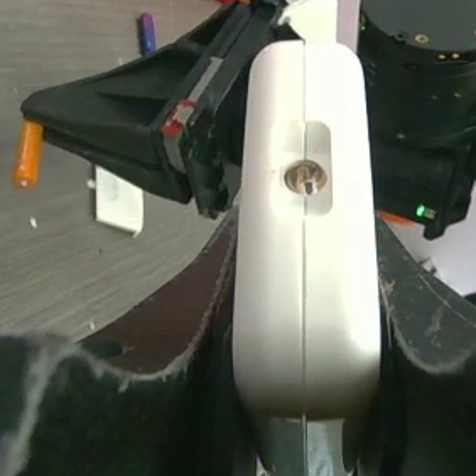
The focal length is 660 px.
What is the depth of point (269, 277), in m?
0.082
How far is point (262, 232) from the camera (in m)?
0.087
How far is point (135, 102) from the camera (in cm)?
31.3
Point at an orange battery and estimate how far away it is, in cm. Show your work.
Pixel: (27, 156)
Edges: (22, 186), (34, 124)
Apparent span = sqrt((34 - 22)^2 + (186 - 124)^2) = 63 px
Physical span: about 3.0 cm
Depth = focal length * physical span / apparent span = 660 * 3.0 / 63 = 31.4 cm
